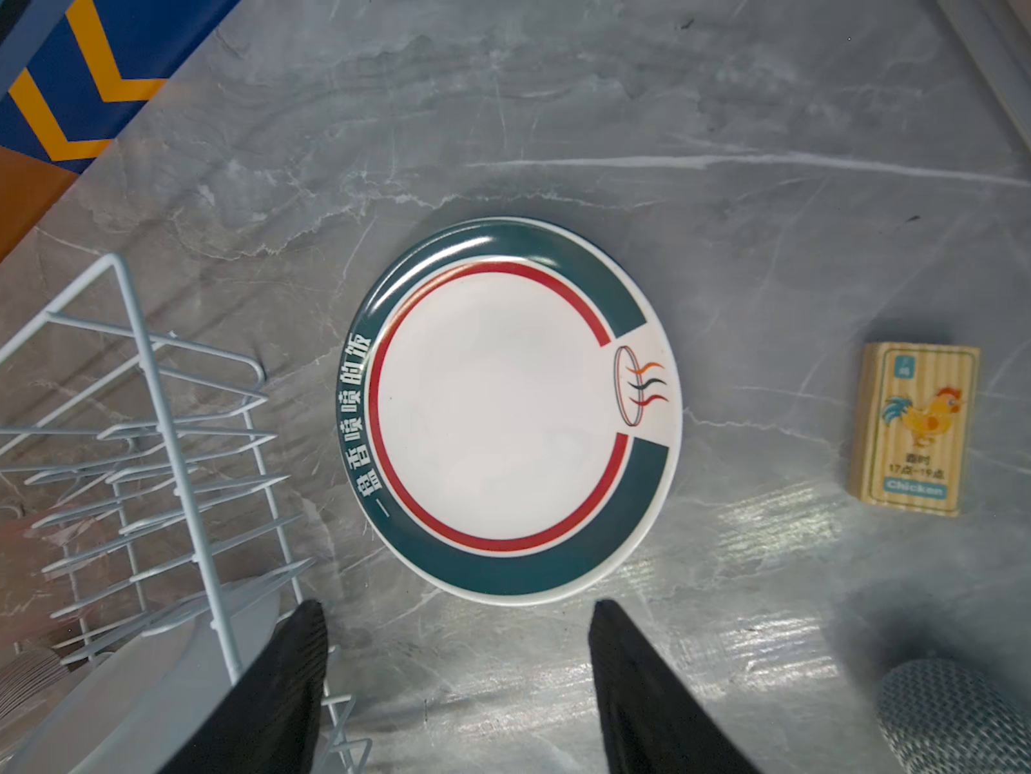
Query: i need the depth for the plate at (511, 393)
Round it.
Result: Roughly 9in.
Query: I'd like to know the width of the plate at (511, 393). Round it.
Result: Roughly 7in.
Query: From this vantage point, how far off is the chicken card at (920, 380)? Round it.
Result: Roughly 6in.
